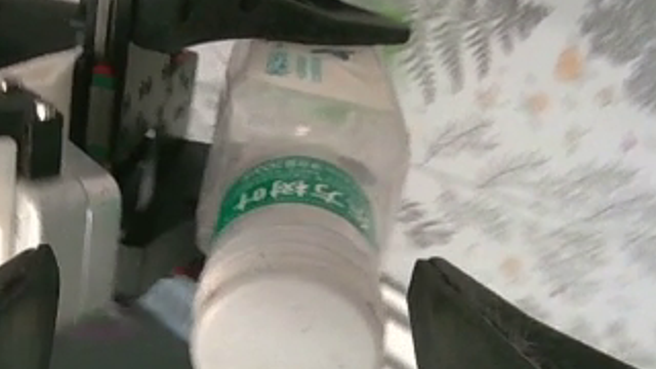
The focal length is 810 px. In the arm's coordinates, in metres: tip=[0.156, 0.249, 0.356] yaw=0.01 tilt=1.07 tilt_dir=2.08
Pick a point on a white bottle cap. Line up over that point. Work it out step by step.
White bottle cap: at (285, 343)
Where the gripper would land: (277, 263)
Offset right in the image ≈ 0.002 m
Offset up in the image ≈ -0.016 m
Image right, in the arm's axes = (cos(yaw), sin(yaw)) = (cos(0.01), sin(0.01)) = (1.000, 0.010)
Image up, in the arm's axes = (-sin(yaw), cos(yaw)) = (-0.010, 1.000)
Move = offset right × image right + offset up × image up = 0.002 × (1.000, 0.010) + (-0.016) × (-0.010, 1.000) = (0.002, -0.016) m
New position = tip + move = (0.156, 0.249) + (0.002, -0.016) = (0.158, 0.233) m
Length of the move = √(0.002² + (-0.016)²) = 0.016 m
Lined up to begin with (within 0.02 m)? 0.016 < 0.02, so yes
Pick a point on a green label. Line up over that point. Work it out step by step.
Green label: at (316, 183)
Where the gripper would land: (277, 263)
Offset right in the image ≈ -0.015 m (as if seen from straight overhead; perspective puts the point's pixel right of the landing spot)
Offset up in the image ≈ 0.015 m
Image right, in the arm's axes = (cos(yaw), sin(yaw)) = (cos(0.01), sin(0.01)) = (1.000, 0.010)
Image up, in the arm's axes = (-sin(yaw), cos(yaw)) = (-0.010, 1.000)
Move = offset right × image right + offset up × image up = -0.015 × (1.000, 0.010) + 0.015 × (-0.010, 1.000) = (-0.015, 0.015) m
New position = tip + move = (0.156, 0.249) + (-0.015, 0.015) = (0.141, 0.264) m
Length of the move = √((-0.015)² + 0.015²) = 0.021 m
Lined up to begin with (within 0.02 m)? 0.021 ≥ 0.02, so no
